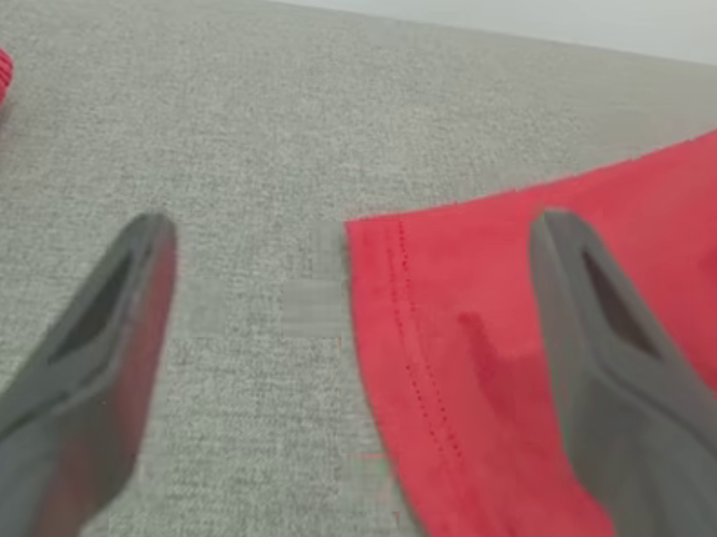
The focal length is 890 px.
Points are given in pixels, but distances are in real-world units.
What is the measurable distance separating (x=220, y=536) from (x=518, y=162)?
0.619 feet

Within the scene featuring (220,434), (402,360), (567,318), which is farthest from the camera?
(402,360)

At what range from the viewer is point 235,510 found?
0.20 metres

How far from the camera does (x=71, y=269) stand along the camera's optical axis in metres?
0.25

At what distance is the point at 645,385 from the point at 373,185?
0.22 metres

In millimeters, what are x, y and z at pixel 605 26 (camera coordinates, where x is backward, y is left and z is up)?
(-649, -186, 182)

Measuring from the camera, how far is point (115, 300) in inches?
3.65

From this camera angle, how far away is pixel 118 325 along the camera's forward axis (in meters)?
0.09

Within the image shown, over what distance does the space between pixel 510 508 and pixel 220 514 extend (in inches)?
2.67

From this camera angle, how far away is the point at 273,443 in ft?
0.71

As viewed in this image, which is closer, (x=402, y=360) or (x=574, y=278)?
(x=574, y=278)

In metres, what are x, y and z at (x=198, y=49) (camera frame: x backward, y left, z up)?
(-0.372, 0.068, 0.094)

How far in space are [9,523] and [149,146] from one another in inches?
9.49

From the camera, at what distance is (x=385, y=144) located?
32.4 centimetres

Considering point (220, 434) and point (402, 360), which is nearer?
point (220, 434)

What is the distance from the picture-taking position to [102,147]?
0.29m

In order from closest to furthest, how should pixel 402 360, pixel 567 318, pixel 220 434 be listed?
pixel 567 318, pixel 220 434, pixel 402 360

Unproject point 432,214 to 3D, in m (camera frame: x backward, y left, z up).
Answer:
(-0.285, -0.025, 0.018)

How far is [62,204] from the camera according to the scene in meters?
0.27

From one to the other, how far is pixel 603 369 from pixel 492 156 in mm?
254

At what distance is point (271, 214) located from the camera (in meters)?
0.28

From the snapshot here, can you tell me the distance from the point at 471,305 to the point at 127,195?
112 millimetres
